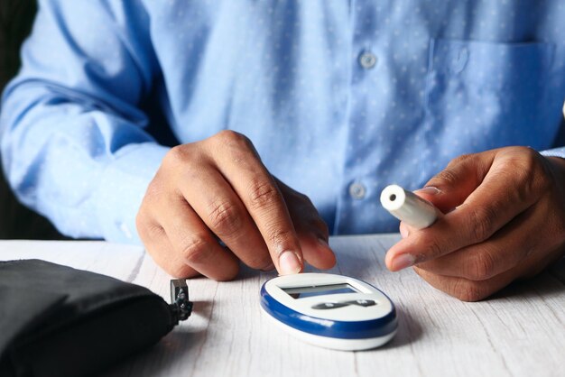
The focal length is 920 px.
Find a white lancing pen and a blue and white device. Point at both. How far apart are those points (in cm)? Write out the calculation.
White lancing pen: at (408, 206), depth ≈ 49.4 cm
Blue and white device: at (329, 309), depth ≈ 48.6 cm
Gap across the image ≈ 6.9 cm
Depth gap = 49.4 - 48.6 = 0.8 cm
Straight-line distance = √(gap across the image² + depth gap²) = √(6.9² + 0.8²) = 6.9 cm
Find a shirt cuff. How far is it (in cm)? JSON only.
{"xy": [126, 189], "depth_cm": 73.4}
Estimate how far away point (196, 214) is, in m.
0.59
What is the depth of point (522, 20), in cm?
81.6
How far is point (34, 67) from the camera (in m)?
0.89
